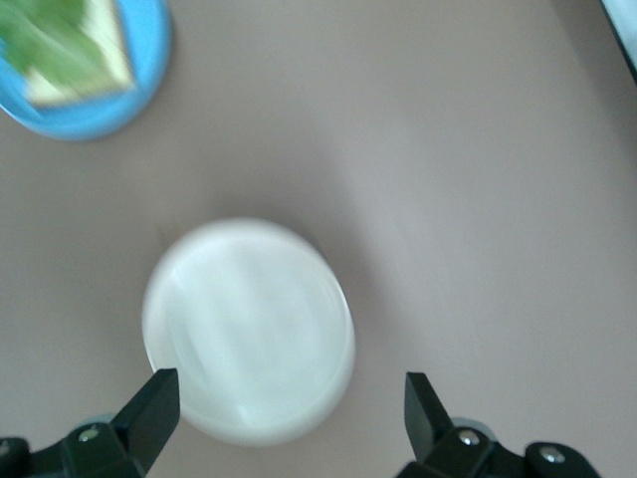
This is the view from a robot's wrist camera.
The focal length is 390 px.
how far away is point <601, 54> from point <573, 252>
In cm, please. Tell me briefly. Somewhere around 18.3 cm.
Estimate the distance between the camera and point <601, 54>. In cm, please. Tell me briefly. 34.9 cm from the camera.
Distance of point <60, 297> relative to point <514, 199>, in cm? Tell me briefly. ~47.0 cm
Check: point <379, 397> nearer than 61 cm to camera? yes
Find the distance between point <514, 199> and the camera. In cm, please. Tell me briefly. Point <514, 199> sits about 35.9 cm away.
Looking at this photo, what's the depth of point <60, 297>, in cm? Tell me briefly. Roughly 40.4 cm from the viewpoint.
